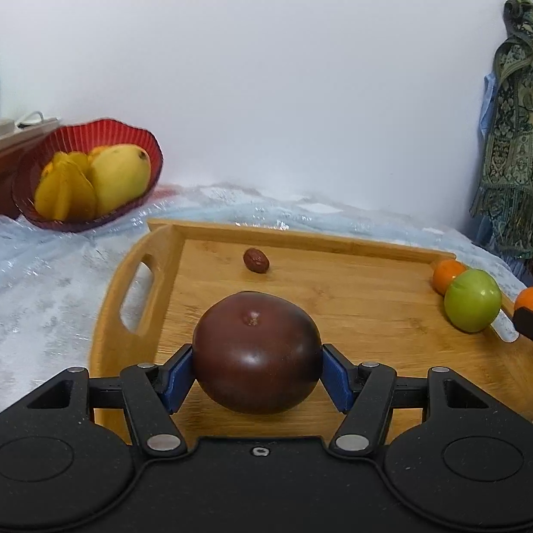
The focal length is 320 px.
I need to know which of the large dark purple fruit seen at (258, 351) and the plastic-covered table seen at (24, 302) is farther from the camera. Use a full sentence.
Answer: In this photo, of the large dark purple fruit seen at (258, 351) and the plastic-covered table, the more distant one is the plastic-covered table.
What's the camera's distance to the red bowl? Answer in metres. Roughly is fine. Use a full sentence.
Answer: The range from the camera to the red bowl is 0.43m.
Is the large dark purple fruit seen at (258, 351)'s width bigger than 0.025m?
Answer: Yes.
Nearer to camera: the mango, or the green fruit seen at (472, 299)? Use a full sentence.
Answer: Out of the mango and the green fruit seen at (472, 299), closest to the camera is the green fruit.
